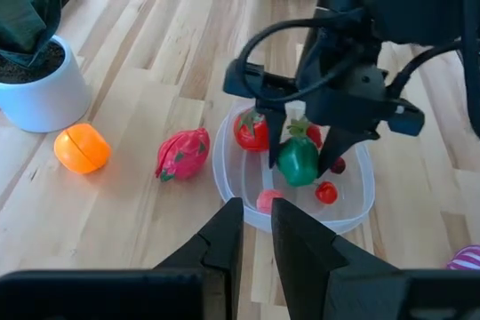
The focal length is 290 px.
### how much further forward from the gripper tips to the red tomato @ (252,131)
Give it in centimetres. Just the number.
22.6

### need to line the fingers up with the pink fruit @ (184,153), which way, left or right?
left

### How much farther forward along the gripper's axis is the green toy pepper @ (299,164) than the fingertips in centimetres? Just the number.
18.2

### What's the along-axis gap between the gripper tips and the pink fruit @ (184,153) in centimetres? Just the number.
20.0

### side-to-side offset of the green toy pepper @ (299,164) from fingertips
Give it in centimetres.
right by 5.4

